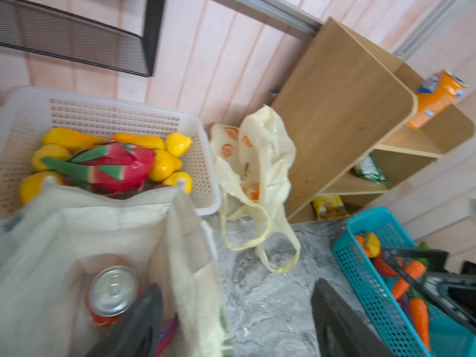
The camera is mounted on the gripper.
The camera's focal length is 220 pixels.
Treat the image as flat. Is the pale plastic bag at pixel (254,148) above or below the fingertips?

above

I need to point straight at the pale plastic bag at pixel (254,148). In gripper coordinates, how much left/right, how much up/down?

right: 1.9 inches, down: 4.0 inches

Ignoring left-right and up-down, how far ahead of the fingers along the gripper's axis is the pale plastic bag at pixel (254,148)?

approximately 15.8 inches

